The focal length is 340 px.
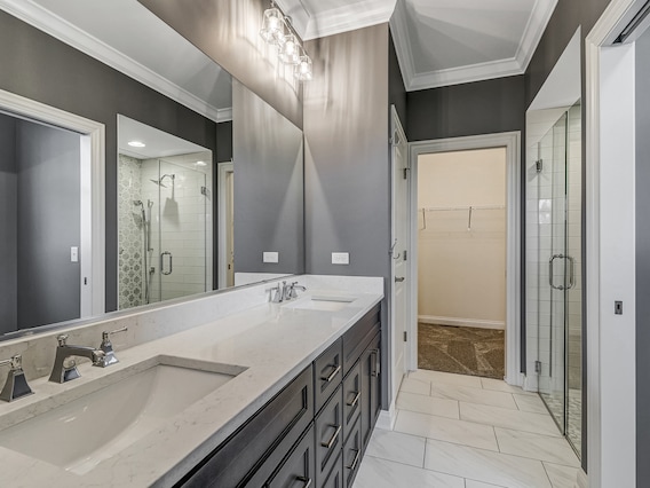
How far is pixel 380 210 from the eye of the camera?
2.27m

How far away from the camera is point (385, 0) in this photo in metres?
2.18

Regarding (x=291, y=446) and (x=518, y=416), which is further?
(x=518, y=416)

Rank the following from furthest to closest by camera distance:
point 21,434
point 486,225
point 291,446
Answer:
point 486,225 → point 291,446 → point 21,434

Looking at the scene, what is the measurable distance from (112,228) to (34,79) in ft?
1.42

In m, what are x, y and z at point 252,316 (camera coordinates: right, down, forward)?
(-0.35, 0.35, 1.64)

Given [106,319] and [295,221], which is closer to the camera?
[106,319]

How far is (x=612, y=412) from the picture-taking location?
4.81ft

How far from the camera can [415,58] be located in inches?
115

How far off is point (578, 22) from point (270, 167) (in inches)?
69.2

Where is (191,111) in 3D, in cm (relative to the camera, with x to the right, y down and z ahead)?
(-56, -55, 144)

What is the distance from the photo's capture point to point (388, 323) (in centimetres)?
235

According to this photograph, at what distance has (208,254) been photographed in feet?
5.06

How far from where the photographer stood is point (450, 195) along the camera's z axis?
490 cm

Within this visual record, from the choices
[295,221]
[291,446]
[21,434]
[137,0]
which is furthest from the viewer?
[295,221]

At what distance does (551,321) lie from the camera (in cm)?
264

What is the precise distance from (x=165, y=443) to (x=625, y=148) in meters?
1.91

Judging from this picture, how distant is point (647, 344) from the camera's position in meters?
1.46

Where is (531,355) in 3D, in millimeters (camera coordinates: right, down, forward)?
(1706, 923, 2873)

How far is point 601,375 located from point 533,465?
814mm

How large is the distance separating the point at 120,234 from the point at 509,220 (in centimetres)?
292

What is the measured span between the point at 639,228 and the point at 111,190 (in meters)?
2.03

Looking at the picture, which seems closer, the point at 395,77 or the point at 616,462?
the point at 616,462
